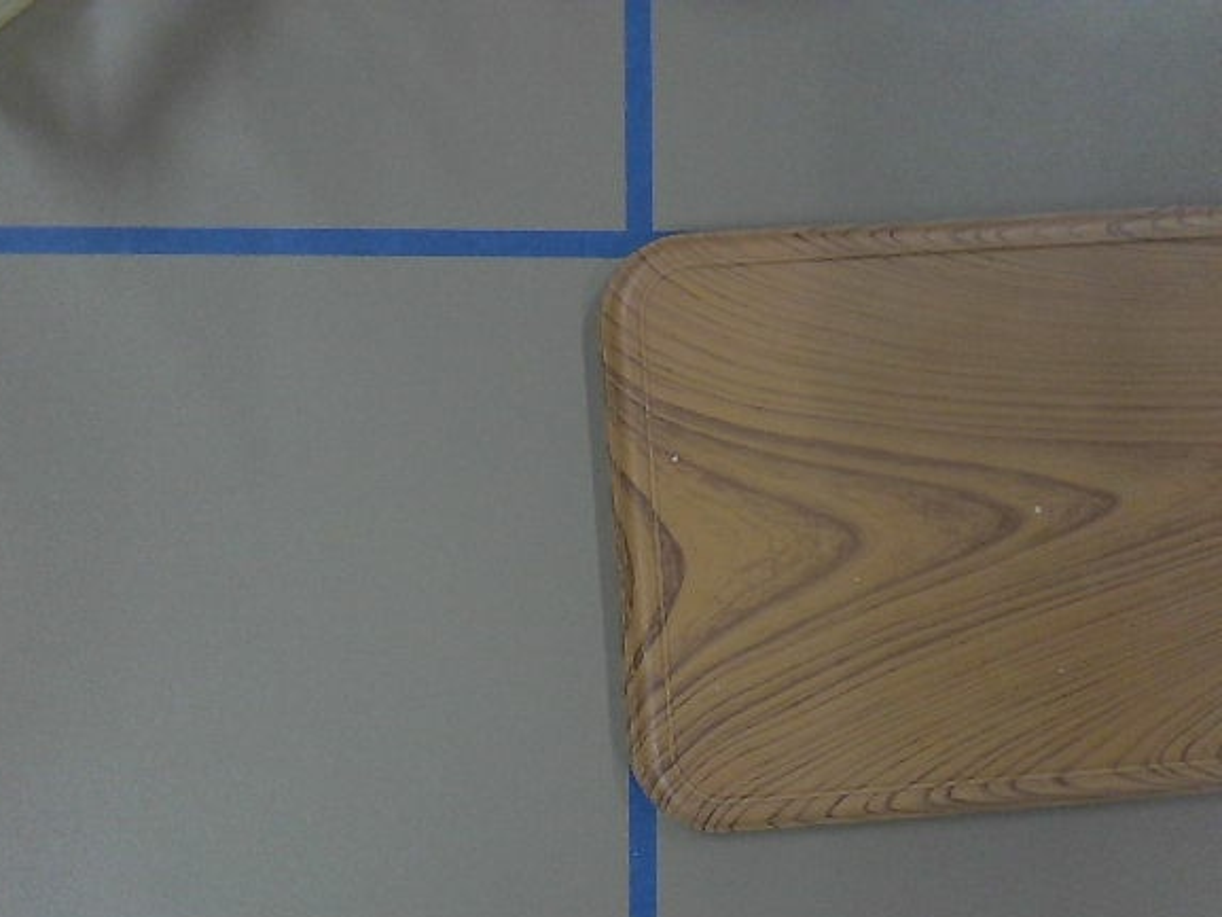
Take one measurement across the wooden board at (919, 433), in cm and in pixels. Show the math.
Actual size ≈ 21.1 cm
Edge pixels: (909, 228), (940, 812)
Apparent size = √((940 − 909)² + (812 − 228)²) = 585 px
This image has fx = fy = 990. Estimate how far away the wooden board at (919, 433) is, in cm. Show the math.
Distance = focal length × actual size ÷ apparent size = 990 × 21.1 ÷ 585 = 35.7 cm
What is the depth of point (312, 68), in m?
0.363
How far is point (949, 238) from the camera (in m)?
0.358
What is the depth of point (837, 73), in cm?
36.9
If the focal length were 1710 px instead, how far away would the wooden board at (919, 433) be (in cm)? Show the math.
Distance = focal length × actual size ÷ apparent size = 1710 × 21.1 ÷ 585 = 61.7 cm
